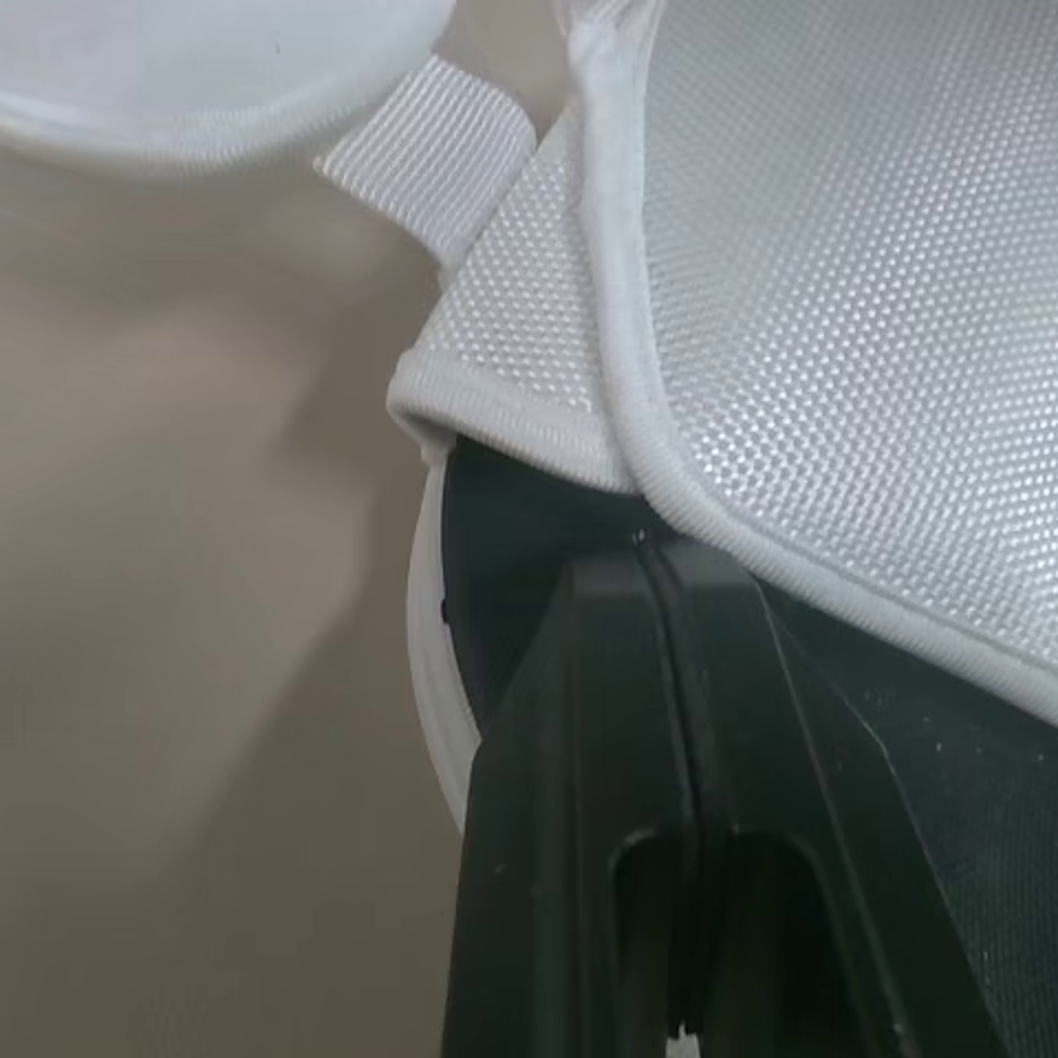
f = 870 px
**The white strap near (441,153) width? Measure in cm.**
My estimate is 1.8 centimetres.

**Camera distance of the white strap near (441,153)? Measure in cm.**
10.7 centimetres or so.

